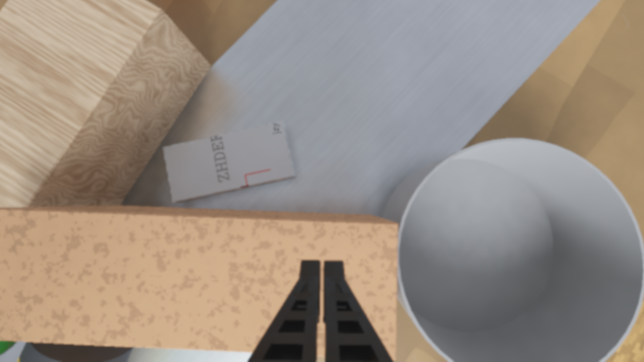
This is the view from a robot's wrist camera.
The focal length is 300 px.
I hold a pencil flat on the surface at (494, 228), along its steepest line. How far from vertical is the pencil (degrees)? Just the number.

90

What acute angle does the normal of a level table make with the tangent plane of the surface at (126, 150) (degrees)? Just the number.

0

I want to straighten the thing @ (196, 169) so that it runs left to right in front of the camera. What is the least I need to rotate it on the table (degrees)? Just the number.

12

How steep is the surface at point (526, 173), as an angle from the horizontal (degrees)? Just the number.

89

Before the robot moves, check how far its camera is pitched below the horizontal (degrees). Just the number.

86

